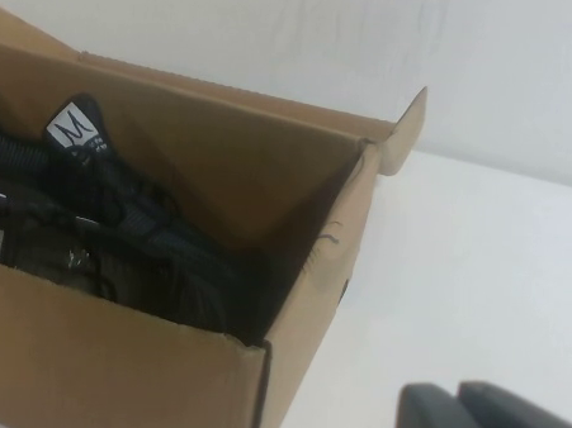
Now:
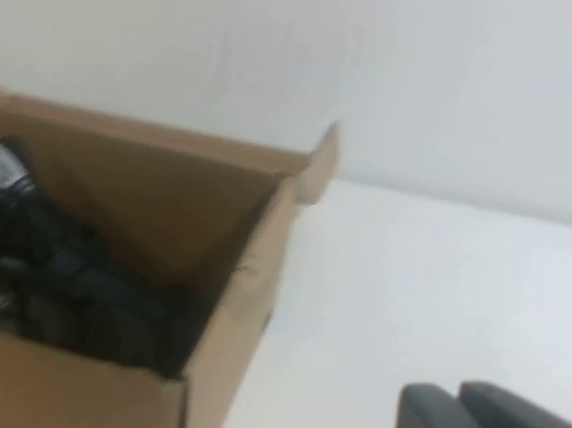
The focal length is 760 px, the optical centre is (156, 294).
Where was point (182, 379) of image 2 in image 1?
[264, 345]
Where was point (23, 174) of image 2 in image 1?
[95, 133]
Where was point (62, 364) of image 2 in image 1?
[142, 323]
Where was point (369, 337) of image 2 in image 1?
[446, 311]
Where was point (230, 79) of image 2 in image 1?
[305, 39]
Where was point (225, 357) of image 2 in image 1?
[303, 324]
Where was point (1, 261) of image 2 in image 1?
[76, 218]
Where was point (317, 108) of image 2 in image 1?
[396, 71]
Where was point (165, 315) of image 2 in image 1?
[238, 280]
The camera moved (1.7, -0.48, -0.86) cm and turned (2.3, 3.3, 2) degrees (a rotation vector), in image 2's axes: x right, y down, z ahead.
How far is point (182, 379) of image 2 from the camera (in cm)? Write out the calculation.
In image 1: (264, 345)
Lens distortion: small
With the camera's turn undone = (264, 345) rotated by (-2.3, -3.3, -2) degrees = (222, 372)
Parallax in x = 222 − 182 = 40 px
Pixels from centre = 222 − 156 = 66 px
Depth = (focal length × move right − pixels from centre × move ahead) / parallax = (760 × 1.7 − 66 × (-0.86)) / 40 = (1292 − (-56.76)) / 40 = 1348.76 / 40 = 33.7 cm
